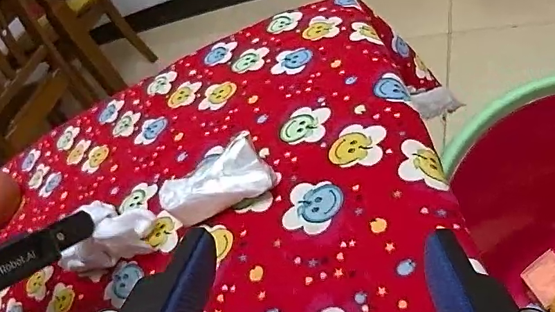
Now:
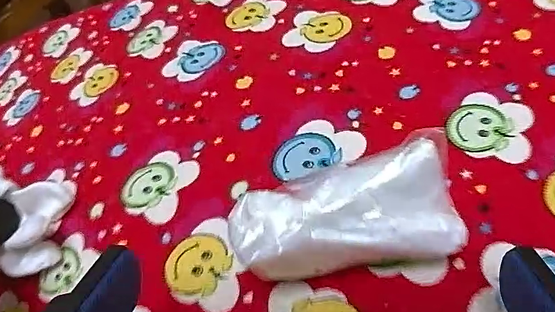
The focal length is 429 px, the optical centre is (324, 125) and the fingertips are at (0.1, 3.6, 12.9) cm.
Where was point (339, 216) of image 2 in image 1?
[204, 181]
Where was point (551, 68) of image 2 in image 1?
[348, 79]
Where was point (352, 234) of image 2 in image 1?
[212, 188]
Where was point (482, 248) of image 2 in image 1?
[290, 189]
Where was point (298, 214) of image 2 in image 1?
[189, 185]
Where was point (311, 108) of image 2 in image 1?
[212, 142]
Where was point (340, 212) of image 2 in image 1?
[204, 179]
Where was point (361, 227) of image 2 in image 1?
[215, 184]
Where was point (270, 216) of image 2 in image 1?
[176, 188]
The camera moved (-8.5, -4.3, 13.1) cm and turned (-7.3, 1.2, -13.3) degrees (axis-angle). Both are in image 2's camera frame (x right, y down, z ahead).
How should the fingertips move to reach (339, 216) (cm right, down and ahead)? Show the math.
Match in image 1: (204, 181)
Lens distortion: small
With the camera's turn undone = (204, 181) rotated by (7.3, -1.2, 13.3) degrees = (191, 97)
Disparity in x = 191 - 339 = -148 px
Pixels from centre = 191 - 324 = -133 px
Depth = (focal length * move right - pixels from centre * move ahead) / disparity = (429 * (-8.5) - (-133) * 13.1) / (-148) = (-3646.5 - (-1742.3)) / (-148) = -1904.2 / (-148) = 12.9 cm
Right of the camera = (x - centre x) * depth / focal length = (339 - 324) * 12.9 / 429 = 0.5 cm
Down from the camera = (y - centre y) * depth / focal length = (216 - 125) * 12.9 / 429 = 2.7 cm
Offset = (right, down, depth) - fingertips = (0.5, 2.7, 12.9) - (0.1, 3.6, 12.9) = (0.4, -0.9, 0.0) cm
Between the fingers? yes
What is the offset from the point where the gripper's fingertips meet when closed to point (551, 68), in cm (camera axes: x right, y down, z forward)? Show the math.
Match in image 1: (348, 79)
Lens distortion: too large to triangulate
Depth by eye ~ 18.4 cm
Right of the camera ~ 10.9 cm
Down from the camera ~ -2.8 cm
Offset = (right, down, depth) - fingertips = (10.9, -2.8, 18.4) - (0.1, 3.6, 12.9) = (10.8, -6.4, 5.5) cm
Between the fingers? no
